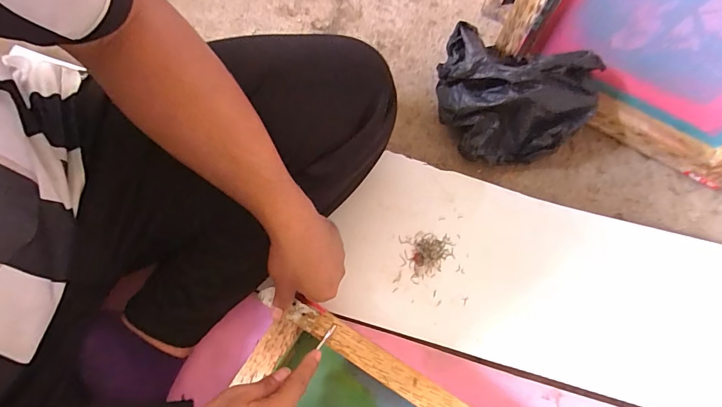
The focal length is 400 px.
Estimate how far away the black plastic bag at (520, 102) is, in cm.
54.2
